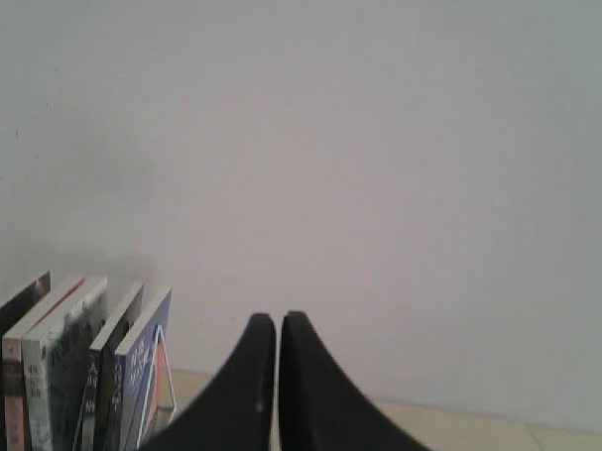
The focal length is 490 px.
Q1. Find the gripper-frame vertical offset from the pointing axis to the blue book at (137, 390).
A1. down by 10.2 inches

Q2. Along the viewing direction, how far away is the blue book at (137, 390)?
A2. roughly 19.3 inches

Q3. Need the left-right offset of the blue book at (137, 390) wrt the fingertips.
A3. left by 5.5 inches

